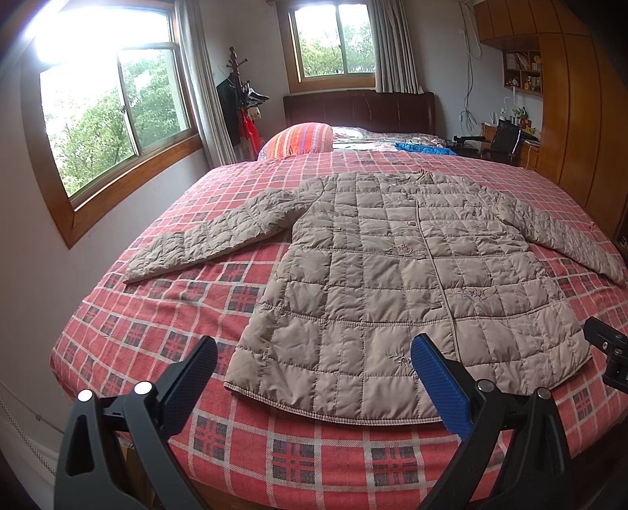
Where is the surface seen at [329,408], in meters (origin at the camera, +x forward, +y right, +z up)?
(0.209, 0.016, -0.140)

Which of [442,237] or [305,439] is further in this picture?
[442,237]

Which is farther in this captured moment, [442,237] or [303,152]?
[303,152]

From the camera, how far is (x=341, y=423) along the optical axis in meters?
0.20

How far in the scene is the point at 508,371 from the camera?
170 mm

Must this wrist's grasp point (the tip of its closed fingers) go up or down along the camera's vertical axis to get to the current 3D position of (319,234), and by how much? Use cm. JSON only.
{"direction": "up", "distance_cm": 8.9}

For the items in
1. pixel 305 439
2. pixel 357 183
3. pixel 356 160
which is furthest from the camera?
pixel 356 160

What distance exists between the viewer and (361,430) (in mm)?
193

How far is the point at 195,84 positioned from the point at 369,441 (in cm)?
236.6

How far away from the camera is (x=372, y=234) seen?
370mm

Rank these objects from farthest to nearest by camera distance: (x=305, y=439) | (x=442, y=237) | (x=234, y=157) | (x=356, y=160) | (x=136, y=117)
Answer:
1. (x=234, y=157)
2. (x=136, y=117)
3. (x=356, y=160)
4. (x=442, y=237)
5. (x=305, y=439)

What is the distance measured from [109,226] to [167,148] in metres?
0.81

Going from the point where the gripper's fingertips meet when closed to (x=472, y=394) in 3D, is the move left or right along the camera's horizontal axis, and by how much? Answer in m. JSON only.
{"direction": "right", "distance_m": 0.055}

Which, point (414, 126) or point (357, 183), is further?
point (414, 126)

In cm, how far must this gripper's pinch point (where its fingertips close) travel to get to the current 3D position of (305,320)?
14.5

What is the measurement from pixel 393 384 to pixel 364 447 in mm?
71

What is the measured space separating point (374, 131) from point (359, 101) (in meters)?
0.41

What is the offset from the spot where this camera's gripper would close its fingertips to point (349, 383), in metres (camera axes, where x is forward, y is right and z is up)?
(0.093, 0.036, -0.084)

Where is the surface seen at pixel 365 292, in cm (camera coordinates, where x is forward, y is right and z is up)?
(28.6, 6.3, -3.1)

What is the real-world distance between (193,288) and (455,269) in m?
0.41

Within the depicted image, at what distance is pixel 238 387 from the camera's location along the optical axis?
0.710ft

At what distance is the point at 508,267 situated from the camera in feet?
0.87

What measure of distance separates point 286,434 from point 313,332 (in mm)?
118

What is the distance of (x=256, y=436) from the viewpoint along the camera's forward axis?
0.20 metres

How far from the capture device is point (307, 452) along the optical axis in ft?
0.59

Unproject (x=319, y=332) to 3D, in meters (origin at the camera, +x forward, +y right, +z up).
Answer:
(0.262, 0.007, -0.073)

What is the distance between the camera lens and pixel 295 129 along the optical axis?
5.362 ft
